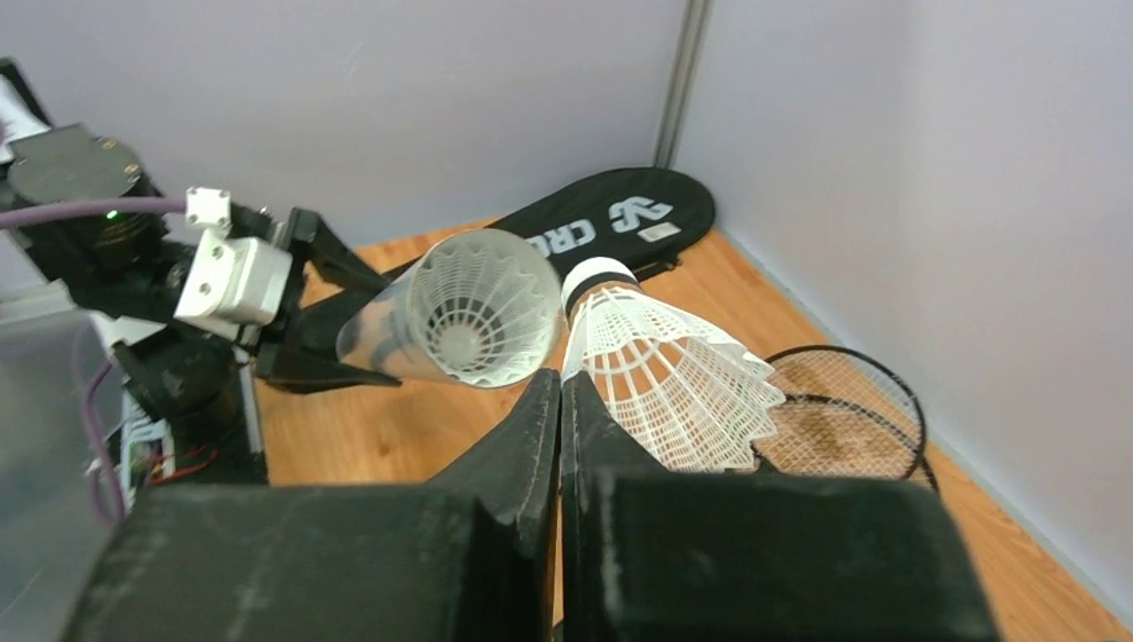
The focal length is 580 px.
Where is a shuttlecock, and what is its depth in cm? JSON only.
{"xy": [461, 324], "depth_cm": 24.4}
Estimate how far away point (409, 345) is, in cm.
24.0
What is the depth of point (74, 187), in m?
0.294
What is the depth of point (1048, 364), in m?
0.564
